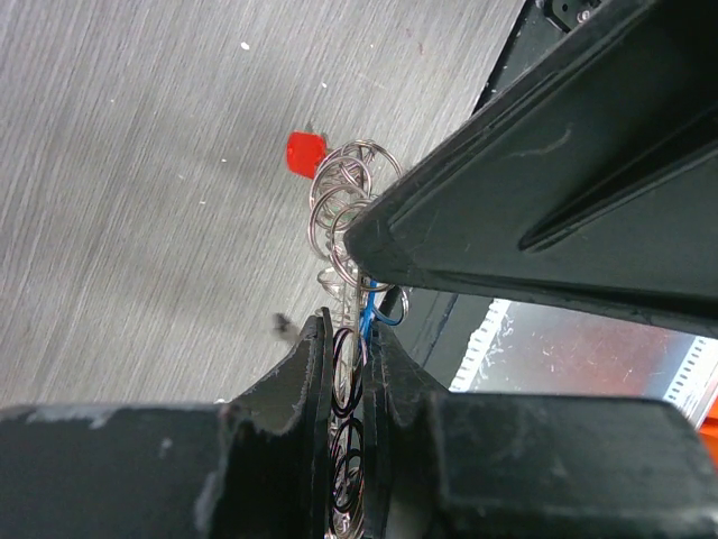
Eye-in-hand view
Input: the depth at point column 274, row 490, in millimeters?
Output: Looks like 38 mm.
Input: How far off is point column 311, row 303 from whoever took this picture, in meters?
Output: I'd say 0.38 m.
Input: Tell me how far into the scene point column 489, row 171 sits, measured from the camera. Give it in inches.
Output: The depth is 3 in.
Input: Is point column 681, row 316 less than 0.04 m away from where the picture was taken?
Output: no
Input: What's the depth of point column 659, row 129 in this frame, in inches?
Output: The depth is 3 in.
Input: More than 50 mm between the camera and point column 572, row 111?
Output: yes
